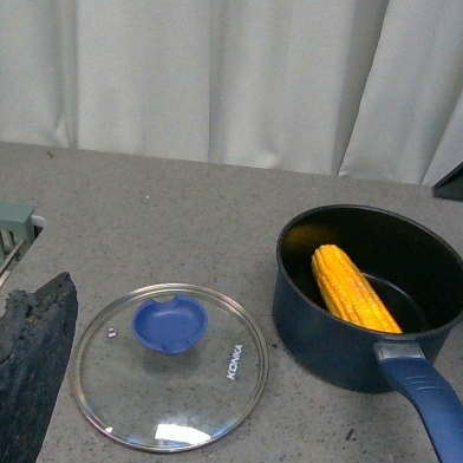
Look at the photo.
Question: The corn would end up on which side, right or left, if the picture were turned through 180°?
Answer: Left

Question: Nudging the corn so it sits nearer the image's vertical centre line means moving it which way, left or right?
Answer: Left

